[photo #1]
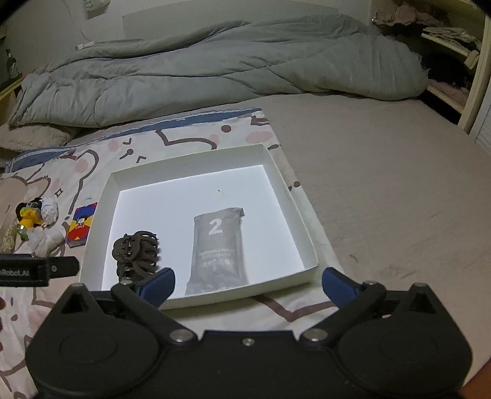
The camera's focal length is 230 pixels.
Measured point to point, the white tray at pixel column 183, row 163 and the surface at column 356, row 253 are 35 centimetres apart.
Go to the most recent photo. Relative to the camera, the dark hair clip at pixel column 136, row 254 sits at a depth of 27 centimetres.
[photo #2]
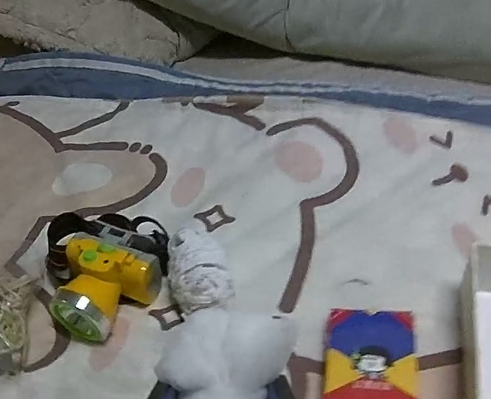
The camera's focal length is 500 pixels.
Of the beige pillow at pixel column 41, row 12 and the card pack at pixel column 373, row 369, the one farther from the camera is the beige pillow.
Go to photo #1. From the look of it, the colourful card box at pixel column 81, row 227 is 34 centimetres from the camera.
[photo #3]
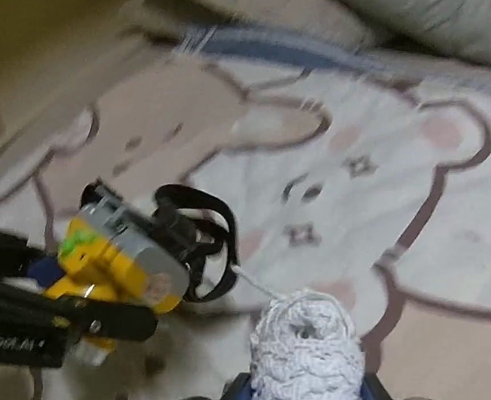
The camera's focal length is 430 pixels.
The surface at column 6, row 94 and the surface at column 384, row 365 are 94 centimetres apart.
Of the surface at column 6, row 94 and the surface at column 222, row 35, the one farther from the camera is the surface at column 6, row 94.
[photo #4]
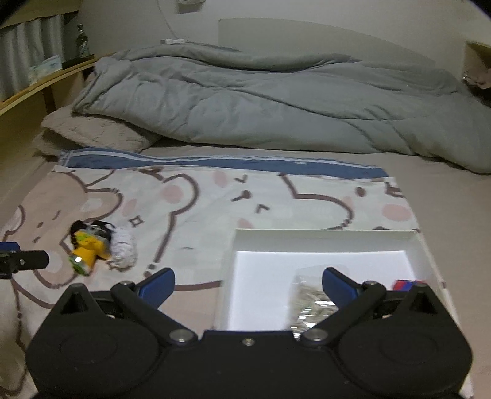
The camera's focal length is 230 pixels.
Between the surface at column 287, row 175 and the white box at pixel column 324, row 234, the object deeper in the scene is the surface at column 287, row 175.
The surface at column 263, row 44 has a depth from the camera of 87 centimetres.
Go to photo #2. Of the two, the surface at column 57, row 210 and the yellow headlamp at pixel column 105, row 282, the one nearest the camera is the yellow headlamp at pixel column 105, row 282.
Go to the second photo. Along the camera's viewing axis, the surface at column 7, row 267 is 41 centimetres out.
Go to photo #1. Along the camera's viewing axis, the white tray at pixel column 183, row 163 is 42 centimetres out.
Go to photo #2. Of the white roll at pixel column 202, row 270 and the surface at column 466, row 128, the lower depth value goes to the white roll at pixel column 202, row 270.
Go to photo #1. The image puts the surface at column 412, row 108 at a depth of 72 centimetres.
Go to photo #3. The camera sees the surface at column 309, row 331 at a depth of 13 centimetres.
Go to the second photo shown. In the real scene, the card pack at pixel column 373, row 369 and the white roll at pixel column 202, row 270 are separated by 13 centimetres, point to point.
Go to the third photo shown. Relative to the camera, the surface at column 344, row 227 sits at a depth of 36 centimetres.
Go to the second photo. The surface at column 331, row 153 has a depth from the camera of 46 centimetres.
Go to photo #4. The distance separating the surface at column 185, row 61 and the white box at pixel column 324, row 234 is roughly 77 centimetres.
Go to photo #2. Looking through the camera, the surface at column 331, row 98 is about 52 centimetres away.
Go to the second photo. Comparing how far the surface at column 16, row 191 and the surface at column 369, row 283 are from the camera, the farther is the surface at column 16, row 191.
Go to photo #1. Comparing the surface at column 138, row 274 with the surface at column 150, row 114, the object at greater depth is the surface at column 150, row 114.
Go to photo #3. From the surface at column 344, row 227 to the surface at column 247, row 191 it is 11 centimetres.
